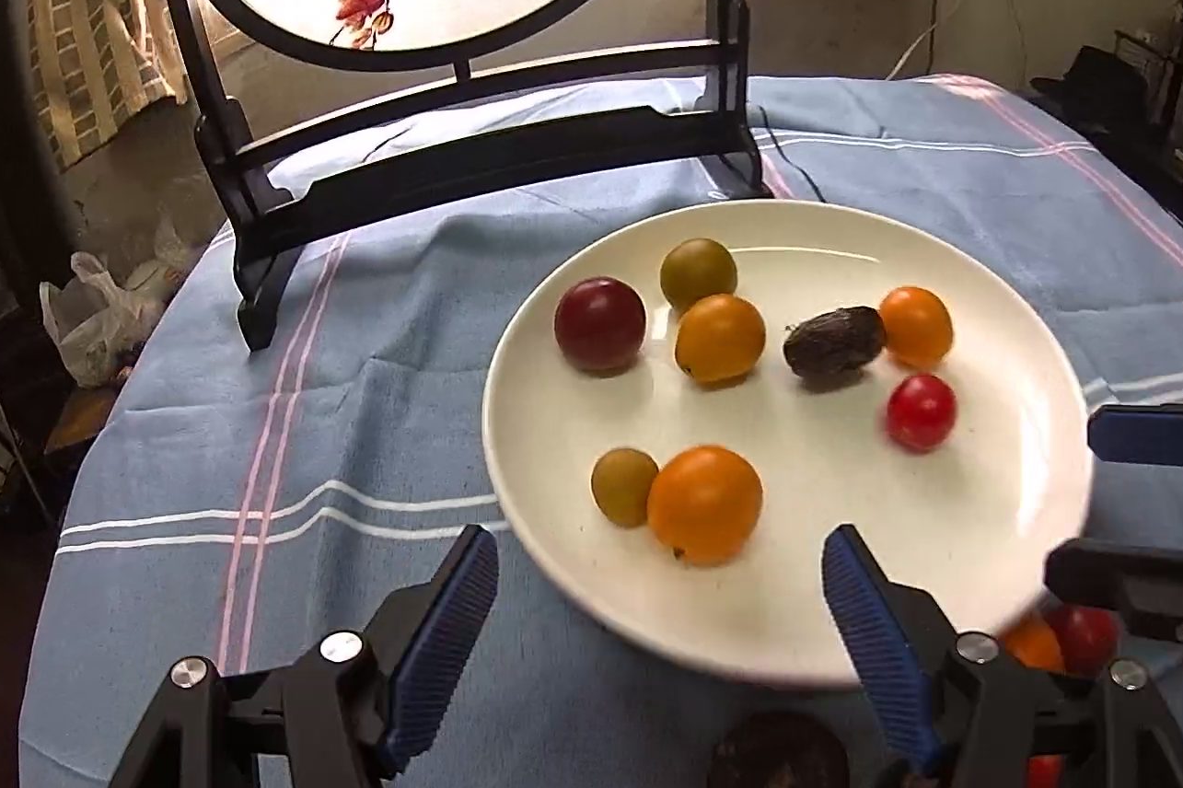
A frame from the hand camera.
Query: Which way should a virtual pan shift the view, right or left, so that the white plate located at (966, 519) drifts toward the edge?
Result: left
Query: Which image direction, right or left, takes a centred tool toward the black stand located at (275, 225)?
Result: left
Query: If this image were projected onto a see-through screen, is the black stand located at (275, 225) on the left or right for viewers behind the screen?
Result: right
